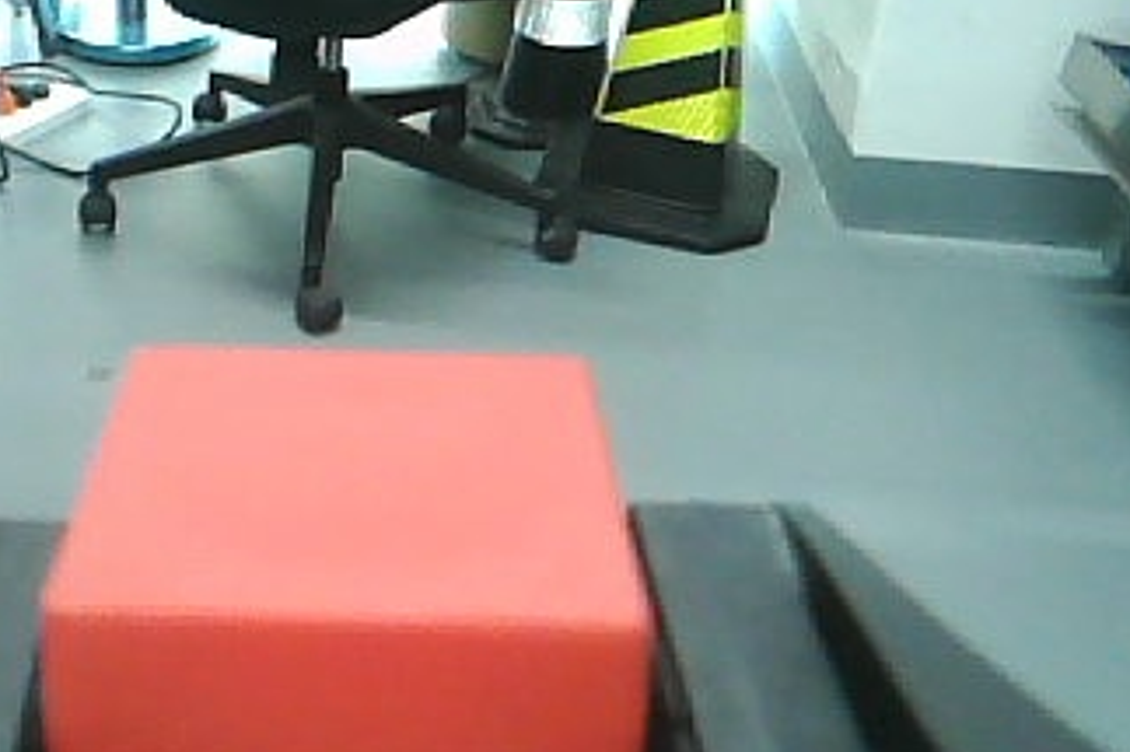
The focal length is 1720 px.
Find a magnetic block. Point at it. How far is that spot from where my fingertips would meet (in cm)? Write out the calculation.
Where the fingertips would meet: pixel (334, 579), depth ≈ 12.0 cm
Magnetic block: pixel (344, 659), depth ≈ 8.5 cm
Forward = object depth - fingertip depth = 8.5 - 12.0 = -3.5 cm
Right of the fingertips ≈ 0.0 cm
Down from the fingertips ≈ -0.5 cm
Straight-line distance = √(forward² + right² + down²) = √((-3.5)² + 0.0² + (-0.5)²) = 3.5 cm
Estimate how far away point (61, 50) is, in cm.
292.0
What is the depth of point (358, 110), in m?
2.302
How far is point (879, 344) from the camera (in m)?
2.137
